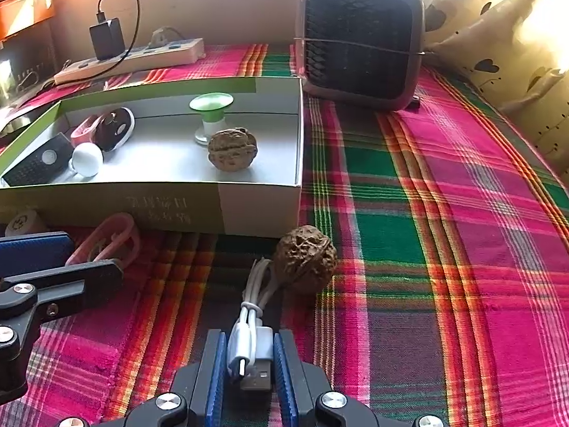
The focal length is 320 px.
What's the actual width across the walnut at (x=304, y=254)? 2.6 centimetres
please estimate depth for the walnut at (x=304, y=254) 12.9 centimetres
Depth reading at the power strip at (x=183, y=52)? 37.6 centimetres
